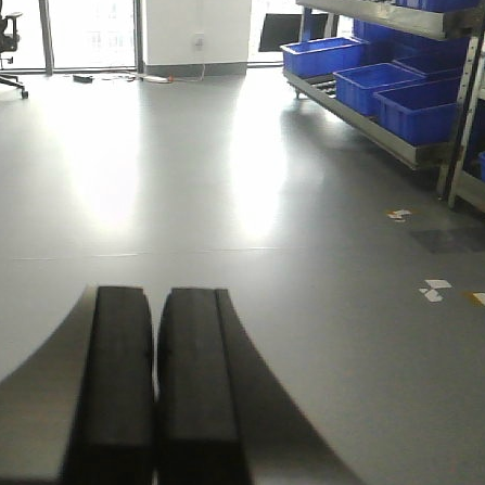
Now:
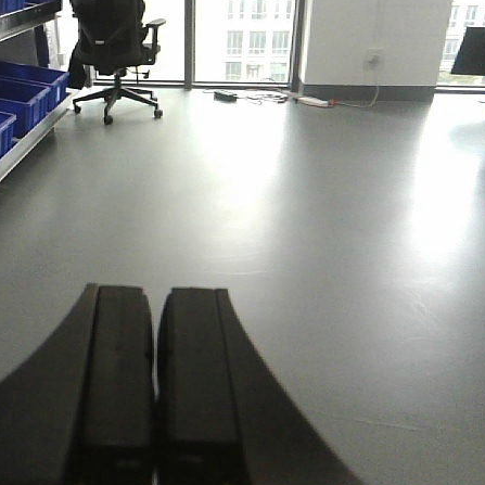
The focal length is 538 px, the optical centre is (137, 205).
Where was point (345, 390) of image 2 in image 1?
[295, 345]
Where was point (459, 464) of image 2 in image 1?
[394, 403]
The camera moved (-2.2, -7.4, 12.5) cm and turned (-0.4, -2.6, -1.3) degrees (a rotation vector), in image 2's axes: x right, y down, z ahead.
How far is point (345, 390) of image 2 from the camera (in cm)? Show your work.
In image 1: (295, 345)
Lens distortion: small
Without the rotation = (295, 345) rotated by (0.4, 2.6, 1.3) degrees = (318, 347)
Disparity in y = 347 - 390 = -43 px
Pixels from centre = 347 - 205 = 142 px
Depth = (focal length * move down - pixels from centre * move ahead) / disparity = (538 * (-7.4) - 142 * 12.5) / (-43) = (-3981.2 - 1775) / (-43) = -5756.2 / (-43) = 133.9 cm
